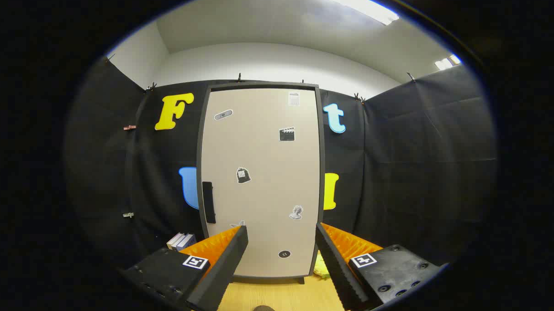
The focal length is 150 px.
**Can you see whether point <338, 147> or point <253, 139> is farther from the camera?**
Point <338, 147>.

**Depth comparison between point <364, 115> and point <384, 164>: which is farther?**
I think point <364, 115>.

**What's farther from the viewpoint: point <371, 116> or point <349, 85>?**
point <349, 85>

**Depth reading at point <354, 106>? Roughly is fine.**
Looks like 40 in.

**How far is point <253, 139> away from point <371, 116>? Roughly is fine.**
Around 37 in.

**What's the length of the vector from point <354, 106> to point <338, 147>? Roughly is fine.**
Roughly 17 in.

